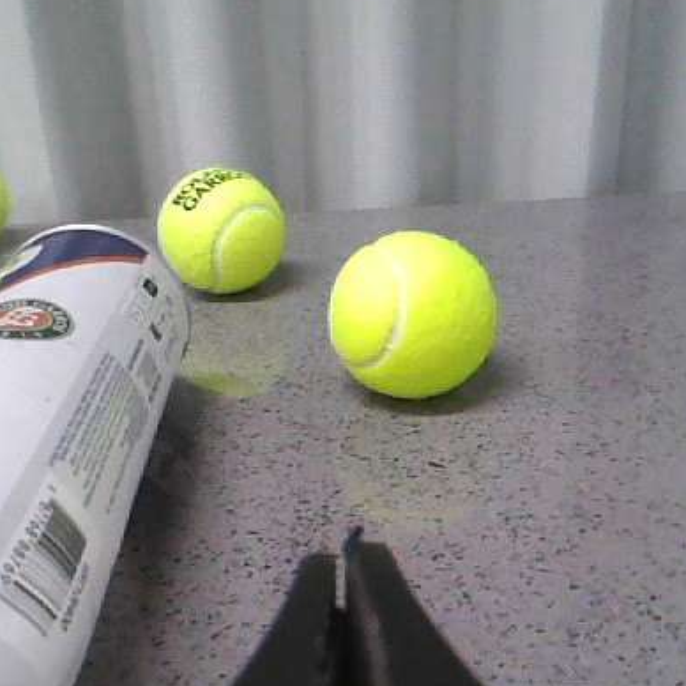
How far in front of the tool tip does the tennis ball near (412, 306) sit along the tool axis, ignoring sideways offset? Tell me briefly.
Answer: 20.8 centimetres or so.
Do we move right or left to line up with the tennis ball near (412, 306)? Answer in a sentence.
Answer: I'd say right.
